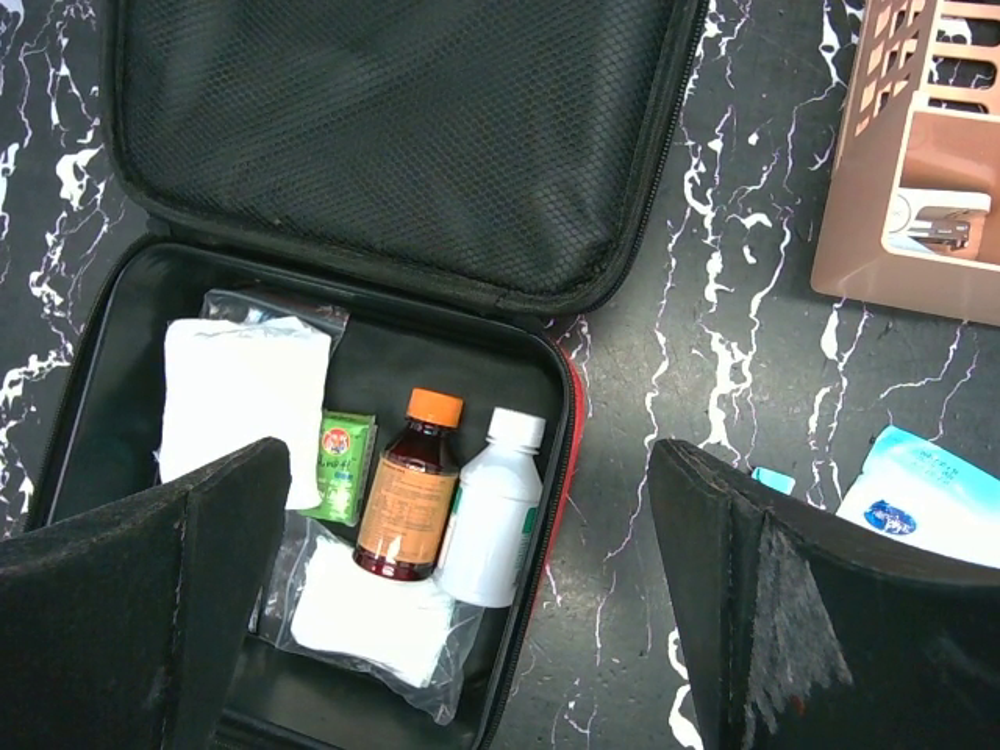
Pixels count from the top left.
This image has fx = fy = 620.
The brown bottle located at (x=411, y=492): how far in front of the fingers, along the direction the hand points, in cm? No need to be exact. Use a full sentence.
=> For the fingertips to be even with the brown bottle located at (x=411, y=492), the arm must advance 8 cm.
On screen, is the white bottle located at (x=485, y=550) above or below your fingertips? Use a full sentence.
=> The white bottle located at (x=485, y=550) appears below the fingertips in the picture.
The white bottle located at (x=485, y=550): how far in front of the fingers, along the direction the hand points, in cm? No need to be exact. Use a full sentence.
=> For the fingertips to be even with the white bottle located at (x=485, y=550), the arm must advance 5 cm.
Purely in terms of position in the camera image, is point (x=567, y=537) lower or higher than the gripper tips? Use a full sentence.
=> Point (x=567, y=537) is lower in the camera image.
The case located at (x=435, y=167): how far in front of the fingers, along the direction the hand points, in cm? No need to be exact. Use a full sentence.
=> For the fingertips to be even with the case located at (x=435, y=167), the arm must advance 16 cm.
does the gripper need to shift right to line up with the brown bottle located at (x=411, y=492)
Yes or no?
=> No.
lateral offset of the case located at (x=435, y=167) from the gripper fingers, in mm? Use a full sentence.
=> Relative to the jaws, the side-to-side position of the case located at (x=435, y=167) is 18 mm to the left.
